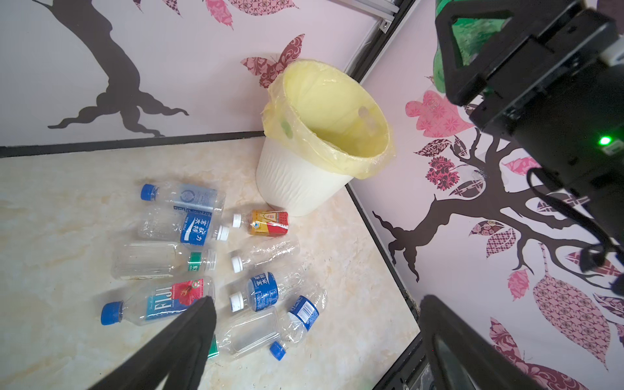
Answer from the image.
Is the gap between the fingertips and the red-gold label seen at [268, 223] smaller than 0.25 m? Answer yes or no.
No.

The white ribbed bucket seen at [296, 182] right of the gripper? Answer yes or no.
No.

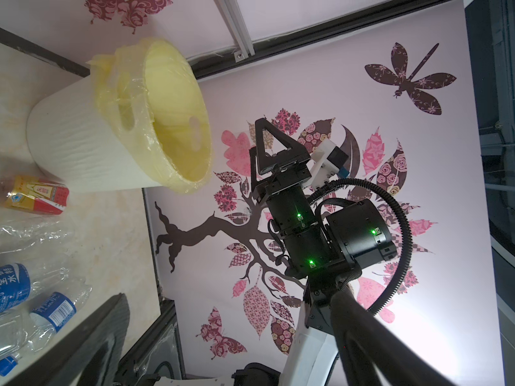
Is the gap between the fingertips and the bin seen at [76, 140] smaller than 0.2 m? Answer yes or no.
No.

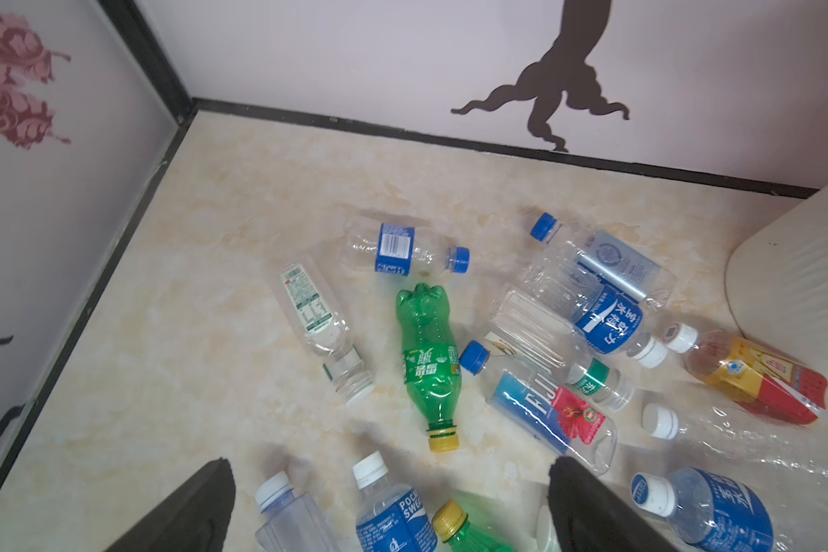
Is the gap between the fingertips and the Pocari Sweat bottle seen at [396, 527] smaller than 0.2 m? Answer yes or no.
No.

